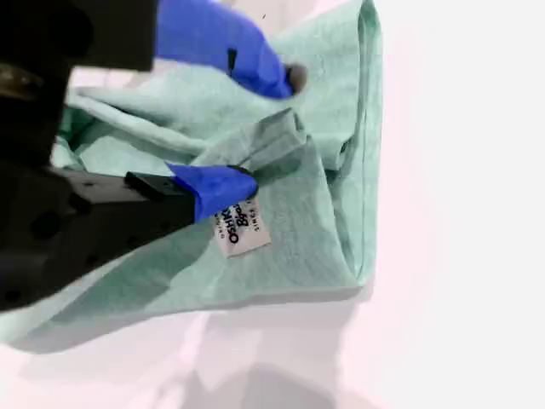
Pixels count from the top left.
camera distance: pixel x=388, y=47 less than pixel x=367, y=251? no
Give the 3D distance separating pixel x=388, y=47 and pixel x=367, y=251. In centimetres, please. 8.5cm
